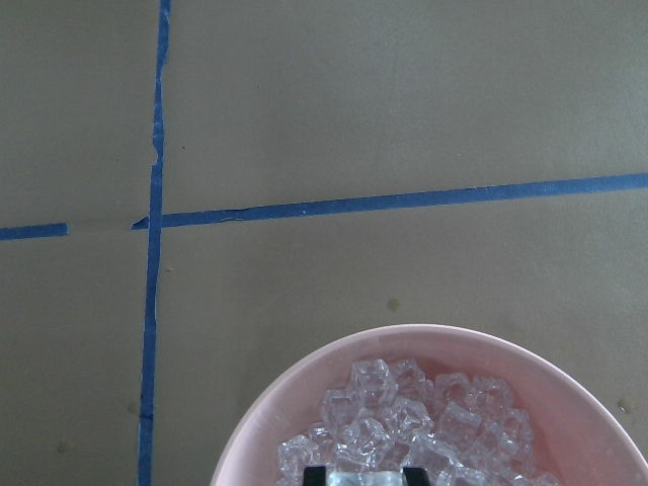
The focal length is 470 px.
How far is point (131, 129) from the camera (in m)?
0.37
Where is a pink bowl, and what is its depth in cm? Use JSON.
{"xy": [583, 446], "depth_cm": 22.4}
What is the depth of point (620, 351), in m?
0.29
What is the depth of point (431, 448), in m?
0.25
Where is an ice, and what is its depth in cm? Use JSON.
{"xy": [375, 385], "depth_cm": 26.5}
